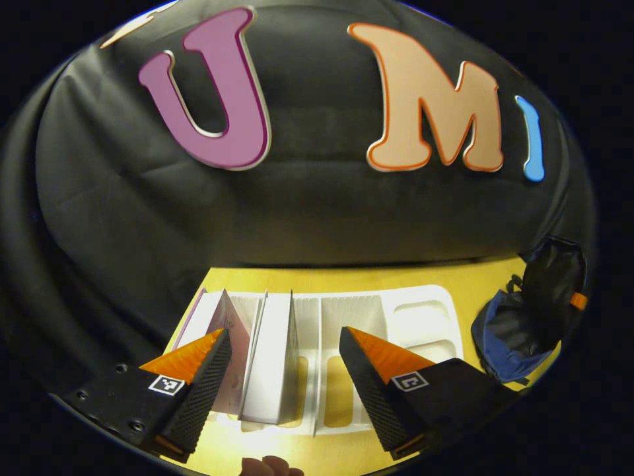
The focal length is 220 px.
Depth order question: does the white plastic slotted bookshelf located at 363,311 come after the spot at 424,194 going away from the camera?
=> No
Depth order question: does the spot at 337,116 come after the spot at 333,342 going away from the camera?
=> No
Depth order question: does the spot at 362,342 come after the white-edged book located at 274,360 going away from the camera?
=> No
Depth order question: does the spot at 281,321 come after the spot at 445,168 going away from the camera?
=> No
